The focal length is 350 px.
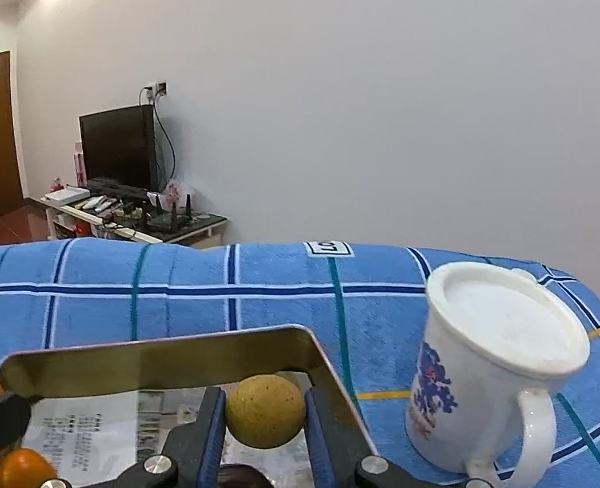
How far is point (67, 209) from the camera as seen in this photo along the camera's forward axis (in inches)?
68.40

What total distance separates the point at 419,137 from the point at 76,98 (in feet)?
7.800

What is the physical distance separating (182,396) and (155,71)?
1.829m

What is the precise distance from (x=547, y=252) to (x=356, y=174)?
2.215 feet

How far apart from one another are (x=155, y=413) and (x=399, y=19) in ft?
3.907

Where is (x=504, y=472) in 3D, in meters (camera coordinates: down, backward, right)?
(0.129, -0.154, 0.131)

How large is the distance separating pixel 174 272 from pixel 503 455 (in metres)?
0.266

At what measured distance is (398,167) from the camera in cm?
109.5

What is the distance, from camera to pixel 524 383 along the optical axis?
12.1 centimetres

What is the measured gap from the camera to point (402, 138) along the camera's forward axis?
1.057 meters

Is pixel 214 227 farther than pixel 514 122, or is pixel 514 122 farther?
pixel 214 227

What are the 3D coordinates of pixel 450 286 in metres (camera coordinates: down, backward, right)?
(0.020, -0.179, 0.083)

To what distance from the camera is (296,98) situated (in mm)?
1223

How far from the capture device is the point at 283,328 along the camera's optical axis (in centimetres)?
21.1

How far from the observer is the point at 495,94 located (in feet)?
2.776

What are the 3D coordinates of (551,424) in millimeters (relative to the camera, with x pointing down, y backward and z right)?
(70, -109, 114)

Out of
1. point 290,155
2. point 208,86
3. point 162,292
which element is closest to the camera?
point 162,292

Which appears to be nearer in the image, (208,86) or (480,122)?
(480,122)

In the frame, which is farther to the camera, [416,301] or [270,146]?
[270,146]

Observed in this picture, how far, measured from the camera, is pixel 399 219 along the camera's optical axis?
3.746 feet

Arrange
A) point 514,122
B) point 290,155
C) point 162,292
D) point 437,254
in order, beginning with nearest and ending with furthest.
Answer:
1. point 162,292
2. point 437,254
3. point 514,122
4. point 290,155

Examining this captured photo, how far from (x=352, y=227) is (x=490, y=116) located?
621mm

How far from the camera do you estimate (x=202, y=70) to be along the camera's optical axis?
1.410 metres
